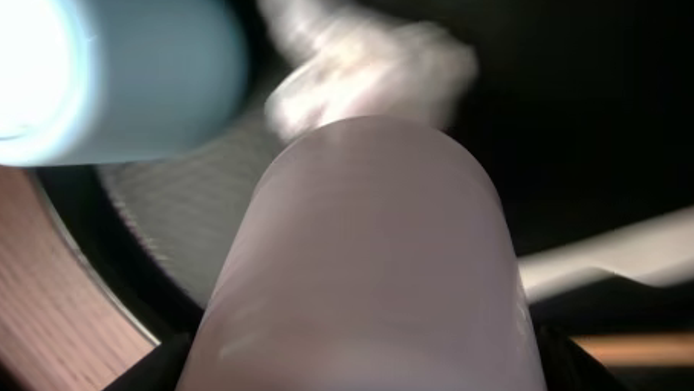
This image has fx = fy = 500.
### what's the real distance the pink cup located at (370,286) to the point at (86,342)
0.218 meters.

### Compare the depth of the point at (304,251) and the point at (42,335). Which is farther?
The point at (42,335).

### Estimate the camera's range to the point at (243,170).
0.213 meters.

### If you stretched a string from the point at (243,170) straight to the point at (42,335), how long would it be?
0.133 meters.

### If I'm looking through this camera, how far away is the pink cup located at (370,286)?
0.076 meters.

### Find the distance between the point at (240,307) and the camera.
0.080 meters.

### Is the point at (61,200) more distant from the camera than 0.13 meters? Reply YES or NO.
YES.

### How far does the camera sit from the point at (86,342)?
0.243 meters.

